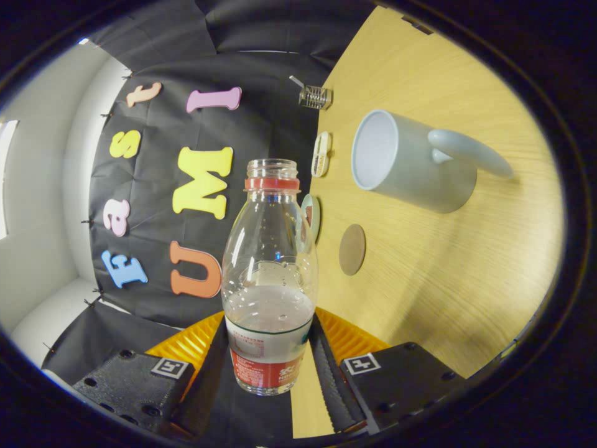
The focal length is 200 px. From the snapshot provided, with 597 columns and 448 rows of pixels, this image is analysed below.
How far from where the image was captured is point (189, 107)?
0.76 meters

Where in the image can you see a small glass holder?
[314,96]

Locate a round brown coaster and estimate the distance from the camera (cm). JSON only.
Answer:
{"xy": [352, 250], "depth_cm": 38.7}

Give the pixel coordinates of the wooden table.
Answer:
(441, 292)

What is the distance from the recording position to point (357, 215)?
0.40m

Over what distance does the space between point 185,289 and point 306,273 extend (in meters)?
1.06

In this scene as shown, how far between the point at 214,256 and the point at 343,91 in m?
0.93

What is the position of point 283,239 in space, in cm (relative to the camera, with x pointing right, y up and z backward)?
(-0.7, -0.8, -9.9)

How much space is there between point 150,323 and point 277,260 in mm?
1260

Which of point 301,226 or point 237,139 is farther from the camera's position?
point 237,139

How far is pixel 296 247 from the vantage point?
0.333 feet

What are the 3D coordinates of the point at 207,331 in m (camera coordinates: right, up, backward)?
(-0.051, -0.072, -0.094)

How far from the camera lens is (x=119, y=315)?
76.5 centimetres

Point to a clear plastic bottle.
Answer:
[269, 261]

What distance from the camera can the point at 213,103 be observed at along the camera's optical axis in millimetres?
759

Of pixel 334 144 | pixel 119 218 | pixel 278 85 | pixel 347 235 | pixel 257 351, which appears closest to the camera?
pixel 257 351

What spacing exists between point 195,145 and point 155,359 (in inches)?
38.95

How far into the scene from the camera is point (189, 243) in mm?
869

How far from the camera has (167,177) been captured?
82.4 centimetres

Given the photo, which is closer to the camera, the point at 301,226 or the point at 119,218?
the point at 301,226

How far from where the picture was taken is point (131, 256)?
34.55 inches

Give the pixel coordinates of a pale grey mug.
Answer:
(409, 165)
